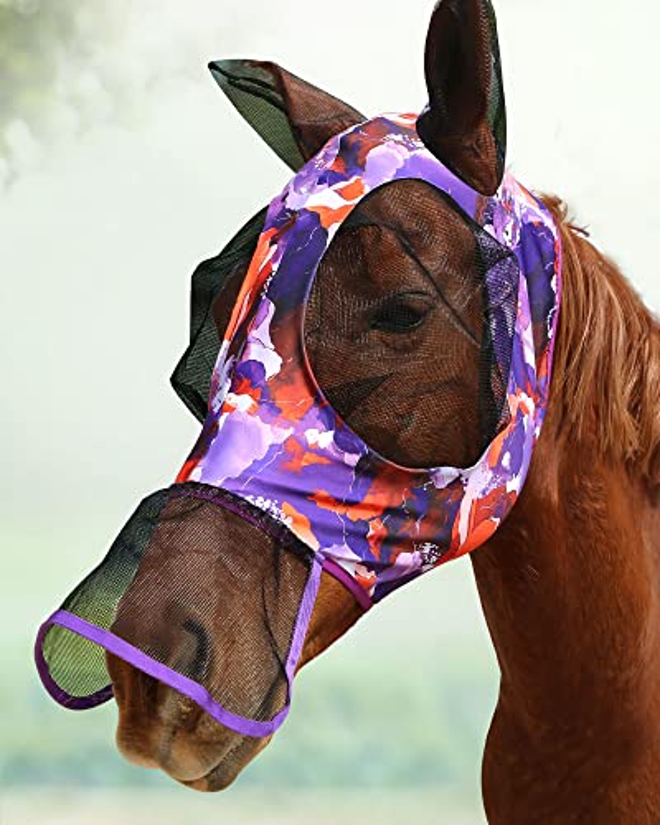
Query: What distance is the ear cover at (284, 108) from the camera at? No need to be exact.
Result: That's 7 ft.
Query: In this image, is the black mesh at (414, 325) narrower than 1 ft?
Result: Yes
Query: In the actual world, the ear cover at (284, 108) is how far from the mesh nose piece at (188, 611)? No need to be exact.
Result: Best guess: 2 ft.
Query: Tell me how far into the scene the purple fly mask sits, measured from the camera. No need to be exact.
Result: 6 ft, roughly.
